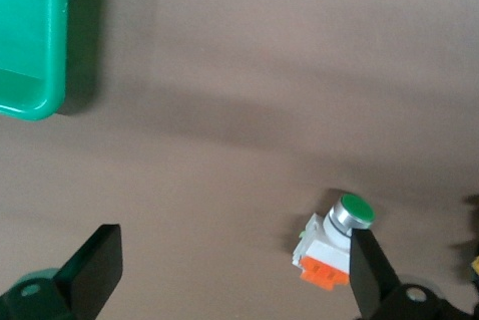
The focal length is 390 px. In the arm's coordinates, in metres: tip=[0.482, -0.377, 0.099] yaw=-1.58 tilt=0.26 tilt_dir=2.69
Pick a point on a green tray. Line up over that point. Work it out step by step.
Green tray: pixel (2, 11)
Spot straight below the gripper: (262, 146)
Offset right in the image ≈ -0.167 m
Offset up in the image ≈ 0.092 m
Image right, in the arm's axes = (cos(yaw), sin(yaw)) = (cos(-1.58), sin(-1.58)) = (-0.009, -1.000)
Image up, in the arm's axes = (-sin(yaw), cos(yaw)) = (1.000, -0.009)
Move = offset right * image right + offset up * image up = -0.167 * (-0.009, -1.000) + 0.092 * (1.000, -0.009) = (0.094, 0.166) m
New position = tip + move = (0.482, -0.377) + (0.094, 0.166) = (0.576, -0.211) m
Distance to move = sqrt(0.094^2 + 0.166^2) = 0.191 m
Already lined up (within 0.02 m)? 0.191 >= 0.02, so no
